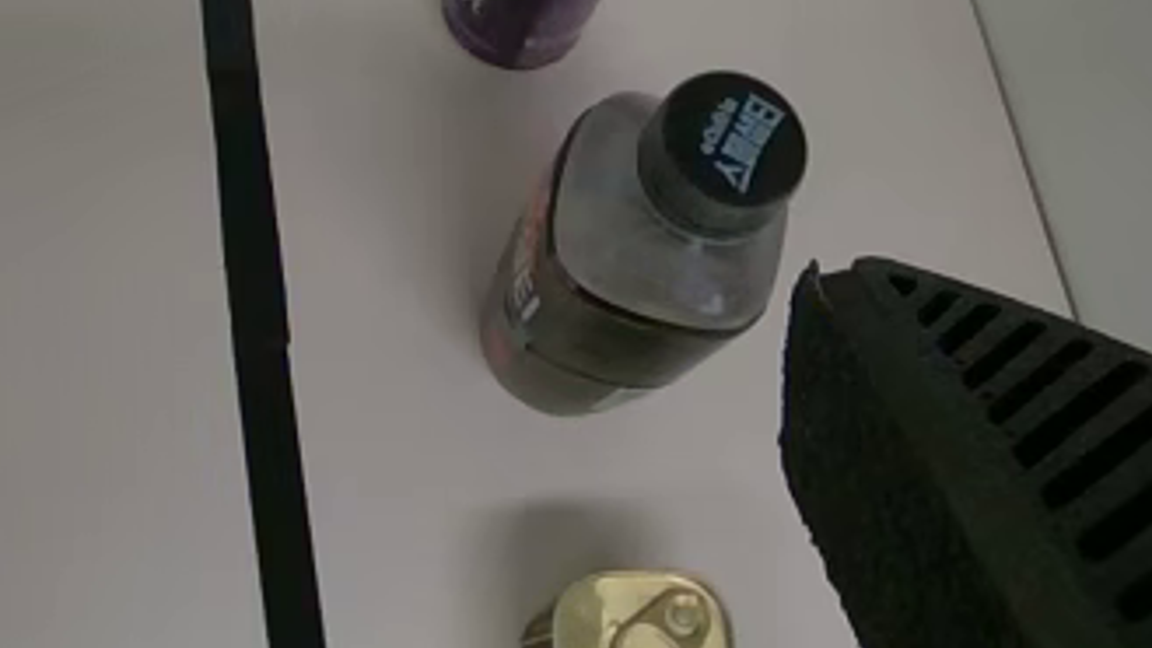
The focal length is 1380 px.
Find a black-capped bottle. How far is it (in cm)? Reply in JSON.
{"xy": [649, 236], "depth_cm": 36.3}
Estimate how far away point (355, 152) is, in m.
0.507
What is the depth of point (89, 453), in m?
0.451
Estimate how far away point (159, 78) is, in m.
0.505
